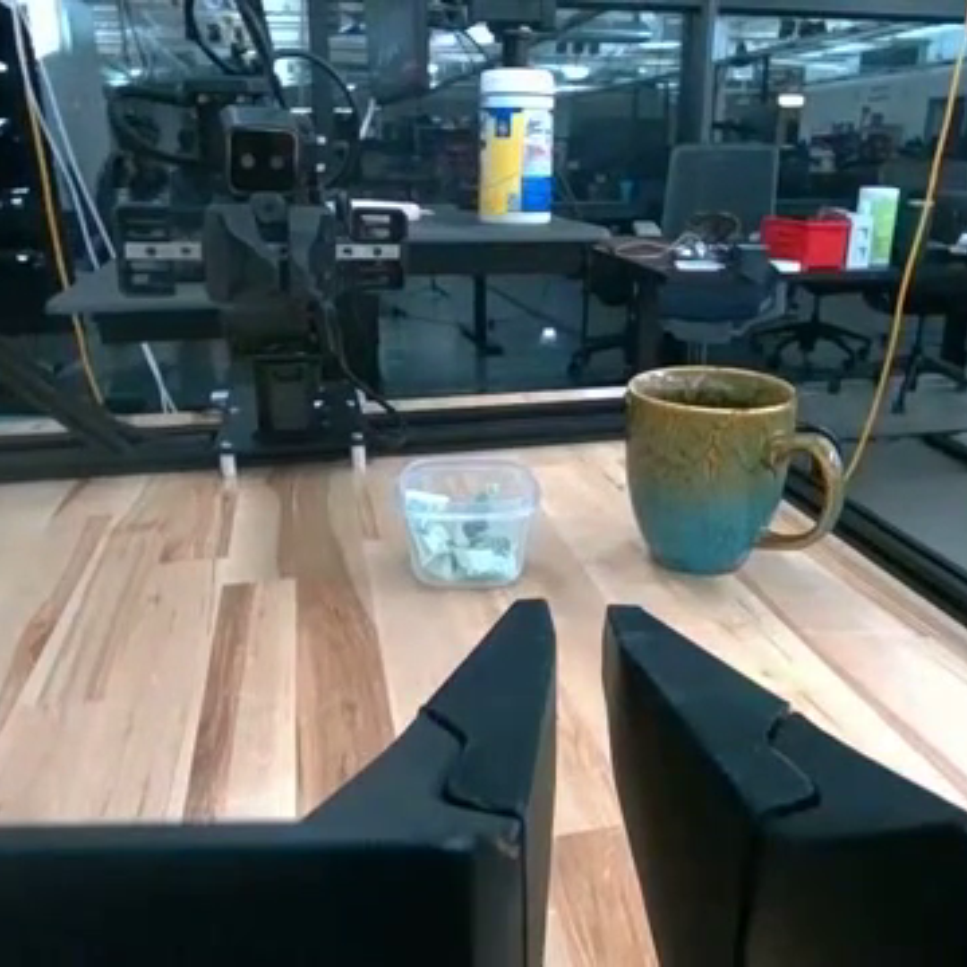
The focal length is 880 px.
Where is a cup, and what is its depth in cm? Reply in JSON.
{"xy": [715, 439], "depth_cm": 49.4}
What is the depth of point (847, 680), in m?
0.44
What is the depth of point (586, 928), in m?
0.30
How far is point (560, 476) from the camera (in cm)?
71.4
